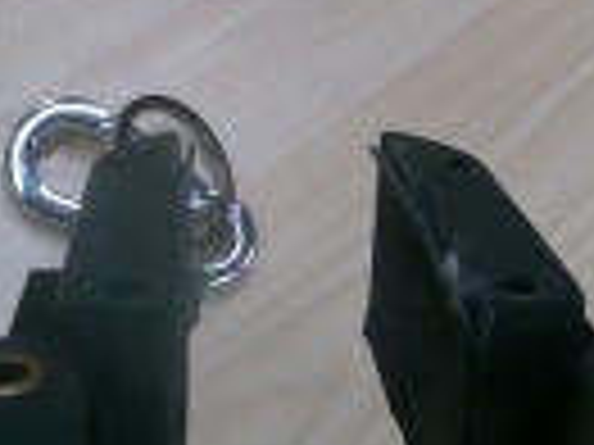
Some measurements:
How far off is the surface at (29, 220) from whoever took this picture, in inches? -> 6.9 inches
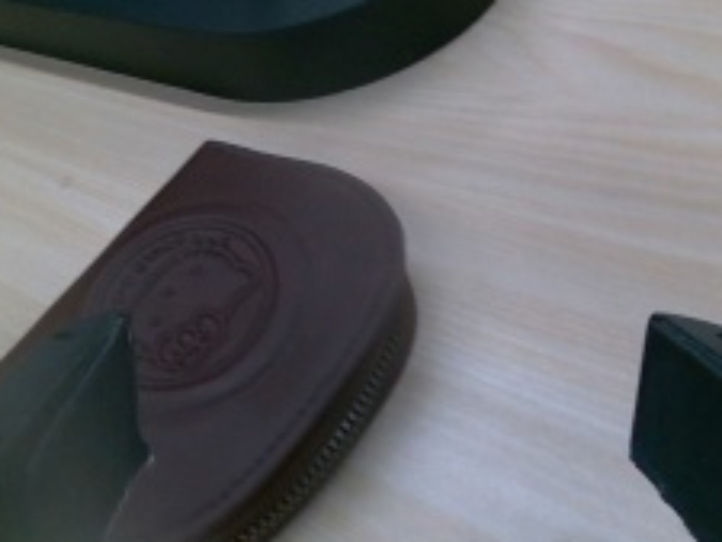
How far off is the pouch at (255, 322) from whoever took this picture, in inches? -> 6.3 inches
